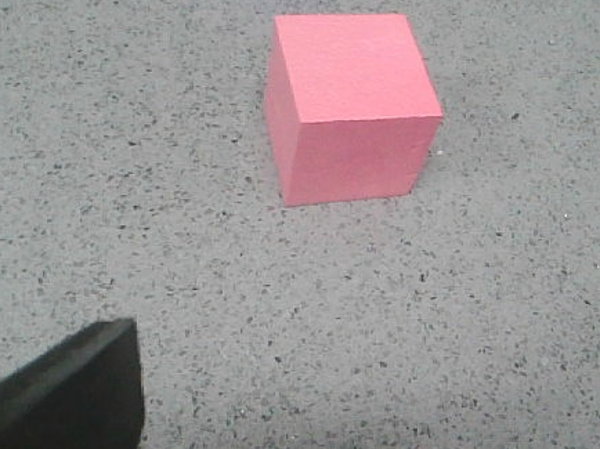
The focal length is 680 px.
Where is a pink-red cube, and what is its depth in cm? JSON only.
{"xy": [353, 109], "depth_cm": 26.6}
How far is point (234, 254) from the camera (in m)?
0.283
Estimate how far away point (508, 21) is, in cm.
40.6
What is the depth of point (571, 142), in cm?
35.9
